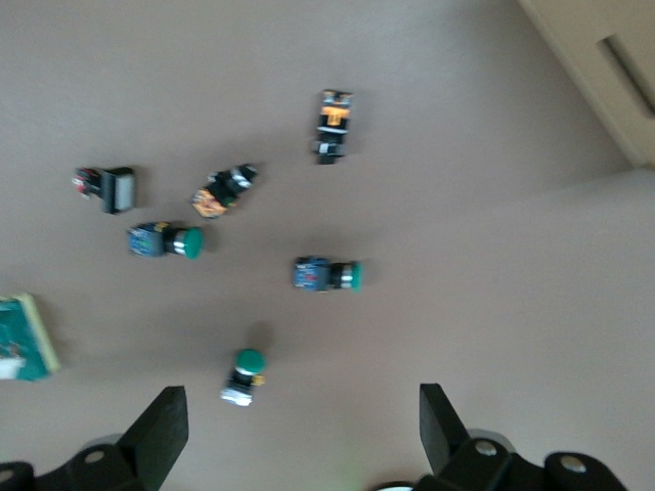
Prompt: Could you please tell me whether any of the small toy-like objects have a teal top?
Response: Yes, some of them have a teal top.

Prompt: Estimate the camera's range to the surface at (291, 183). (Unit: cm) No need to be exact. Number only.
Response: 46

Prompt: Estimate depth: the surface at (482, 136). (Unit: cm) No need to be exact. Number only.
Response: 43

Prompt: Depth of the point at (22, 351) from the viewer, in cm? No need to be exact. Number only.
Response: 52

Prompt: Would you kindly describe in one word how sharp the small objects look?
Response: Blurry

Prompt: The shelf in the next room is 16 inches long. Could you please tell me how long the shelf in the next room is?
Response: 16 inches

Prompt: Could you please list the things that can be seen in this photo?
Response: There are six small toy-like figures, a teal object with a pale edge, part of a beige object with a dark slot, and two black gripper fingers on a plain grey surface.

